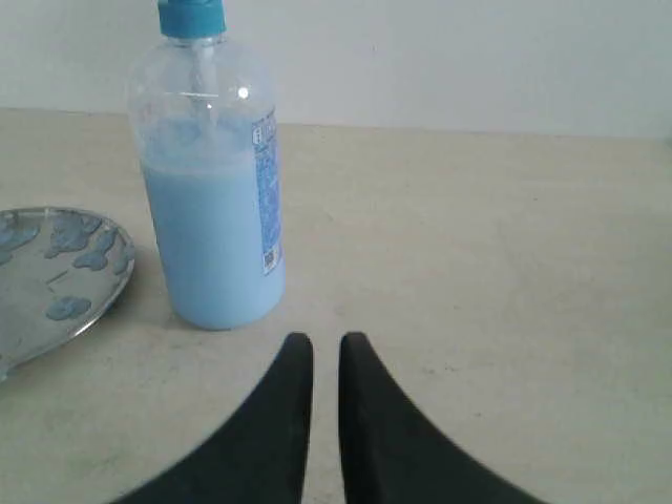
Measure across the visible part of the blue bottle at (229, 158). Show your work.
Real size ≈ 8.3 cm
Opposite edges: (142, 172), (279, 151)
Apparent size = sqrt((279 - 142)^2 + (172 - 151)^2) = 139 px
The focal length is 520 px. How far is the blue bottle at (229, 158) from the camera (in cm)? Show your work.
Depth = focal length * real size / apparent size = 520 * 8.3 / 139 = 31.1 cm
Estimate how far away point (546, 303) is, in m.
0.39
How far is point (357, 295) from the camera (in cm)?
39.6
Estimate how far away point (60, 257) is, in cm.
42.7
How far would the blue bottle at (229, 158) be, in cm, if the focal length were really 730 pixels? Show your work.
Depth = focal length * real size / apparent size = 730 * 8.3 / 139 = 43.6 cm
